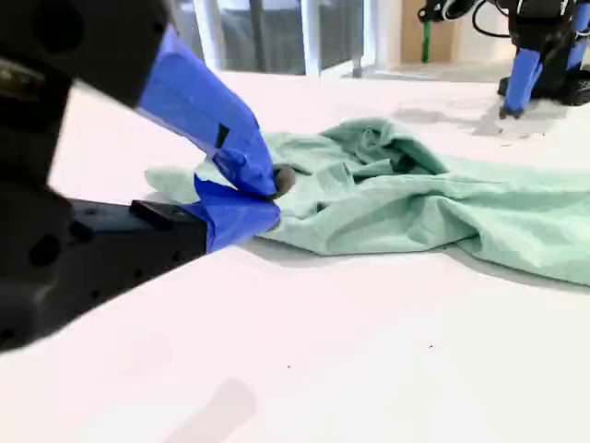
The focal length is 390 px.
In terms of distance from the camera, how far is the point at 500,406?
11.6 centimetres

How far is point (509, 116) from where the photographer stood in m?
0.30

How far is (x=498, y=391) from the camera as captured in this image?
0.12 metres

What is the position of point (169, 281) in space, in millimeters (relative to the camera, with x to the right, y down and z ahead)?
(-65, 33, 178)

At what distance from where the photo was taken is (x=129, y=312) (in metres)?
0.16

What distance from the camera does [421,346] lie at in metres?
0.14

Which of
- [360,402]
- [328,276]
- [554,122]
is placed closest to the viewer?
[360,402]

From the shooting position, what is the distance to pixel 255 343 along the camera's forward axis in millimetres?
142

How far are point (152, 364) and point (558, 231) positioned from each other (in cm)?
16.4

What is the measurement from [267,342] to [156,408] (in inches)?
1.55

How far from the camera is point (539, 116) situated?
0.981 feet

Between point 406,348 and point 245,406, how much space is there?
0.182 feet

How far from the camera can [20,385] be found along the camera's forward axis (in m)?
0.13

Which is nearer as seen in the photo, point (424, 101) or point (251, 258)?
point (251, 258)

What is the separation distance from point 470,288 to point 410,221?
43 mm

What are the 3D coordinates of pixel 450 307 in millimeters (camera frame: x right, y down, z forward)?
(51, 39, 151)

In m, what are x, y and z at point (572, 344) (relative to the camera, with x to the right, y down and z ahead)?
(0.084, 0.047, 0.133)

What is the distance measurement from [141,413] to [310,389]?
51 millimetres

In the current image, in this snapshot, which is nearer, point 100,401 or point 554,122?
point 100,401

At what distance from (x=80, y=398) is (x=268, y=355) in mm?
59

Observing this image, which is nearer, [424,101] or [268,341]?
[268,341]

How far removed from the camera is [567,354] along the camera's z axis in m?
0.13

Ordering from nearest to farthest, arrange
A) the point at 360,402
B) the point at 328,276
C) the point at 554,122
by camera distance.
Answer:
1. the point at 360,402
2. the point at 328,276
3. the point at 554,122
